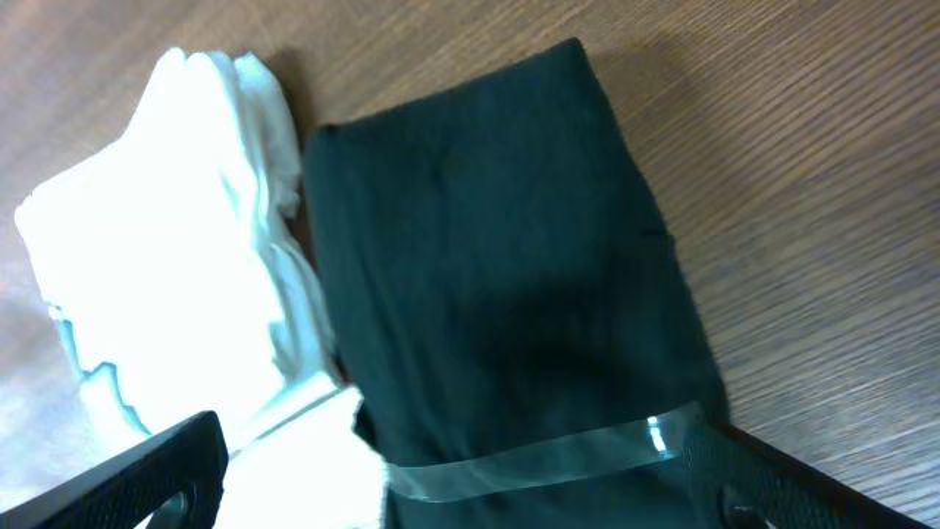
remaining end effector advance to the black garment at (520, 337)?
[A] 7.7 centimeters
[B] 3.9 centimeters
[C] 15.1 centimeters
[D] 29.8 centimeters
Answer: [B]
Which direction and how far sideways to align the fingertips with the black garment at (520, 337)?
Answer: right by 1.5 centimeters
